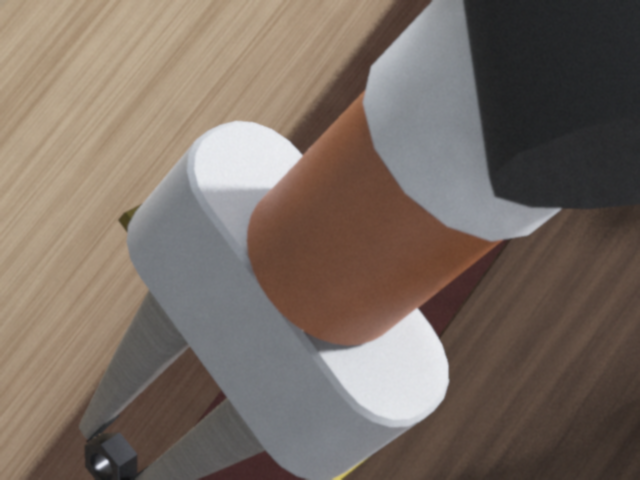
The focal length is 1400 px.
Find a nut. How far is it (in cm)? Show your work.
Location: (110, 458)
Edge pixels: (85, 456), (137, 456)
Apparent size = 137 − 85 = 52 px
Physical size ≈ 2.1 cm
Distance from the camera = focal length × physical size ÷ apparent size = 1400 × 2.1 ÷ 52 = 56.5 cm
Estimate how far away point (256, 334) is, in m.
0.427
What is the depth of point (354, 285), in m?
0.391
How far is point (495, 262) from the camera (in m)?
0.950
